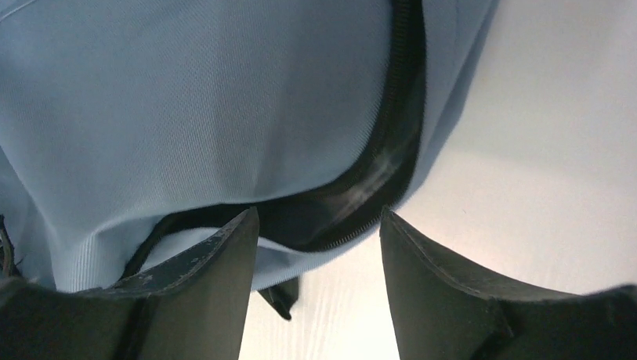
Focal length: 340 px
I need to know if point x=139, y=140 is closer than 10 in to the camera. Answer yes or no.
yes
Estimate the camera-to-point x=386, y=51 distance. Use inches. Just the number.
5.5
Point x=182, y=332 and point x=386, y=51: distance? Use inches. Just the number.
4.9
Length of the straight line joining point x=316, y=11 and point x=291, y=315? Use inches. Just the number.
8.5
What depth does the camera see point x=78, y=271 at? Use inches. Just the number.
6.5
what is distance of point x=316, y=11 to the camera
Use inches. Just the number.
5.3
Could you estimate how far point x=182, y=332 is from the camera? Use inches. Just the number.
2.7
